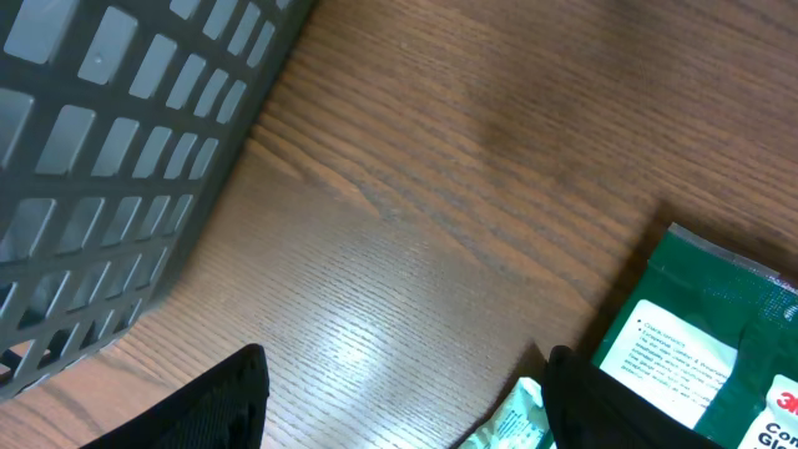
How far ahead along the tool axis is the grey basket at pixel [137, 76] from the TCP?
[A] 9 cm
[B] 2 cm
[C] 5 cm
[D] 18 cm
A
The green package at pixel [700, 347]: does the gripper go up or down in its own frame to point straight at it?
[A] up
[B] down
B
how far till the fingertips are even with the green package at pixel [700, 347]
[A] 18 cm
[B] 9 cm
B
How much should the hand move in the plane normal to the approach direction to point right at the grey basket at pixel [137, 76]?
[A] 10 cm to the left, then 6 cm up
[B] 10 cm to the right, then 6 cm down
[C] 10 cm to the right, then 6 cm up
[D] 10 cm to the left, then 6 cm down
A
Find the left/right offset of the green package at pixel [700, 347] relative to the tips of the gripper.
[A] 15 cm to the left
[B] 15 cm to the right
B
